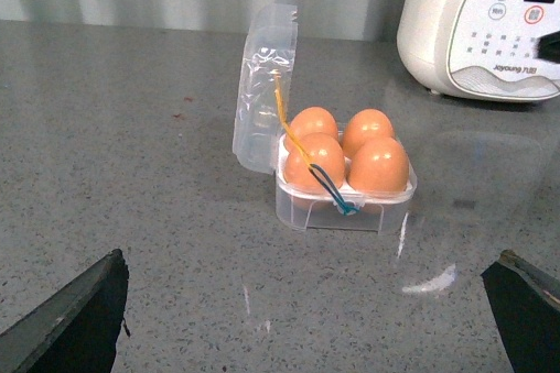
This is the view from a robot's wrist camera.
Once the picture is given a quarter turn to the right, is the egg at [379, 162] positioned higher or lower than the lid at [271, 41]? lower
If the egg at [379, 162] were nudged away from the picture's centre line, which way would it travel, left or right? right
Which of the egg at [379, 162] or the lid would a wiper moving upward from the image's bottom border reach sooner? the egg
